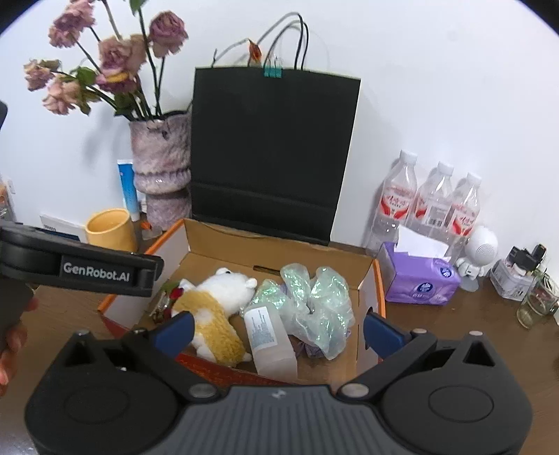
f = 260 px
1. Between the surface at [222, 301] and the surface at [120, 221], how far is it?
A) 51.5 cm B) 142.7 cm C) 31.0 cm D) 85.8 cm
C
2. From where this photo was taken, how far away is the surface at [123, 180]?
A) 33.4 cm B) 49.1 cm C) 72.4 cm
B
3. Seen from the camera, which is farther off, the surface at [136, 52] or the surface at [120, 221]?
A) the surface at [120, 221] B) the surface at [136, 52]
A
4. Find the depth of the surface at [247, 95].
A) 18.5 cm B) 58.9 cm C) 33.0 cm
C
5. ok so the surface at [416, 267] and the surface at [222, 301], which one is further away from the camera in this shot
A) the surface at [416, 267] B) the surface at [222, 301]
A
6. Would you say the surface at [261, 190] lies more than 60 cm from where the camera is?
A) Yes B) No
B
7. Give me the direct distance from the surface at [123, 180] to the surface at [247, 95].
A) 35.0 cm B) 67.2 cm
A
